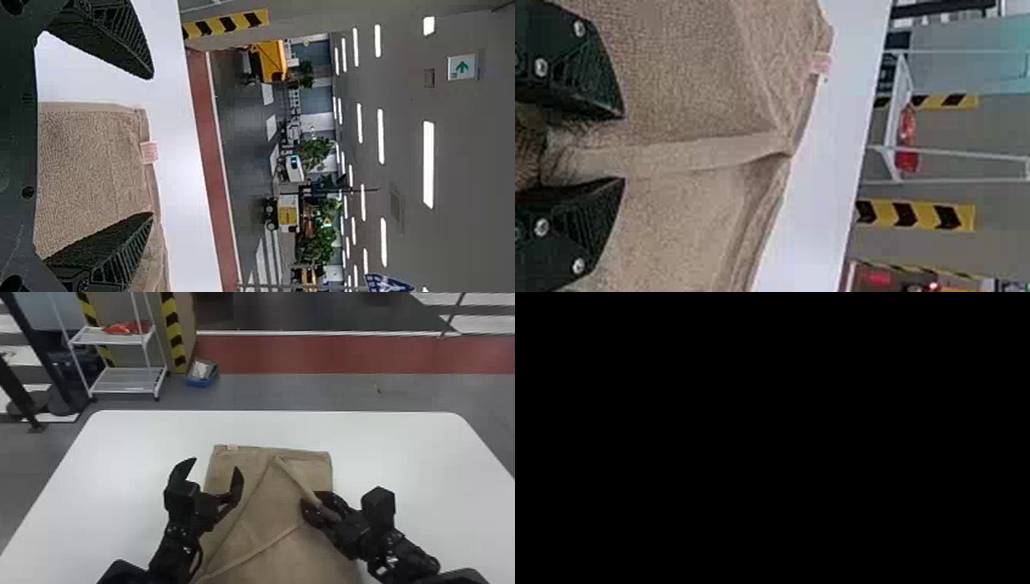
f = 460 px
the cloth near (579, 157) depth from viewpoint: 19.5 centimetres
nearer to lens (the spot at pixel (668, 142) / the spot at pixel (999, 202)): the spot at pixel (668, 142)
the spot at pixel (679, 252) camera distance: 25.8 centimetres
depth reading for the spot at pixel (999, 210): 193.5 centimetres
